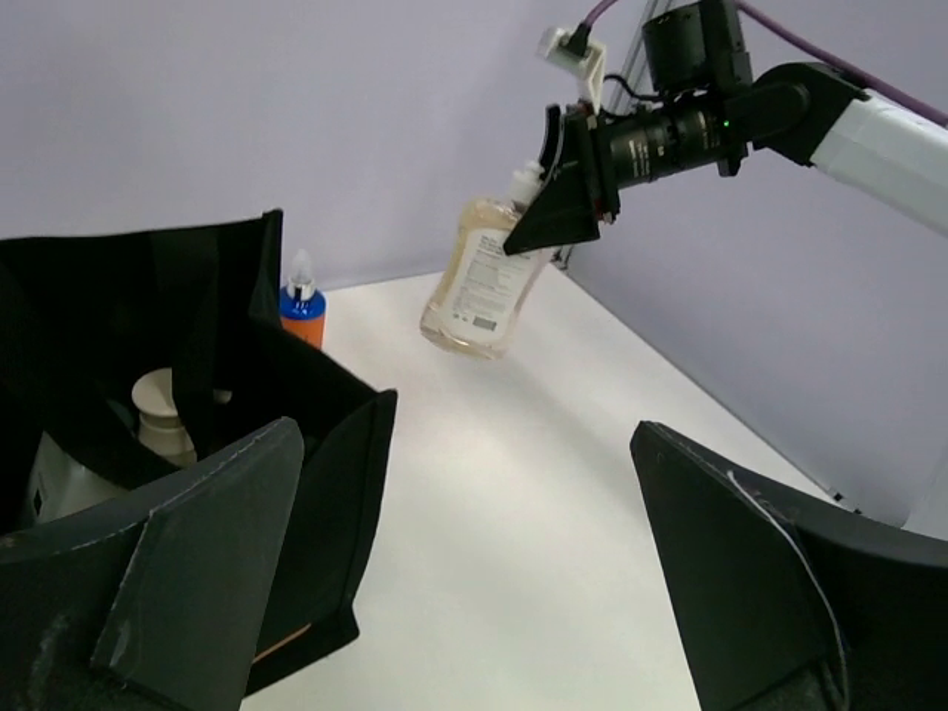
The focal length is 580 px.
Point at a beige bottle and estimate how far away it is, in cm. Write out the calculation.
Position in the image: (160, 422)
Endpoints: (145, 373), (172, 462)
Size in pixels = √((172 - 145)² + (462 - 373)²) = 93 px
Real size ≈ 6.6 cm
Depth = focal length · real size / size in pixels = 580 · 6.6 / 93 = 41.2 cm
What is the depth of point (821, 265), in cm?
80.9
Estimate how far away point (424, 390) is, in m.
0.751
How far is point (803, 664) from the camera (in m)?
0.074
